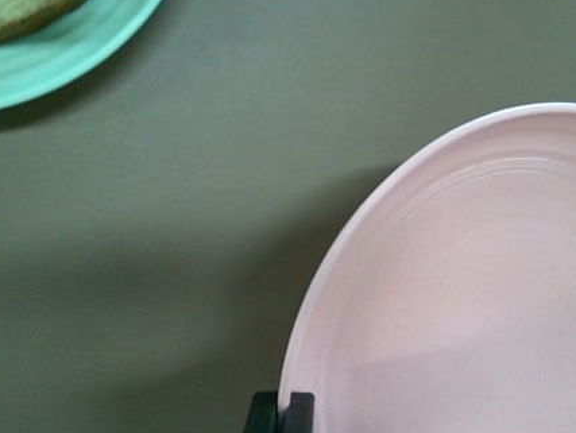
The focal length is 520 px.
Relative to the camera, point (140, 93) sits at a depth of 21.7 centimetres.
The photo places point (254, 406) at a depth of 15.0 centimetres.
The distance between the lens and the pink plate at pixel (528, 329) is 18.8 centimetres.
A string stretched from the pink plate at pixel (528, 329) to point (293, 265) would measure 10.1 centimetres.
In this photo, of point (343, 246) and point (217, 2), the one closer to the camera is point (343, 246).
Judging by eye, point (293, 265) is 23.5 centimetres from the camera.
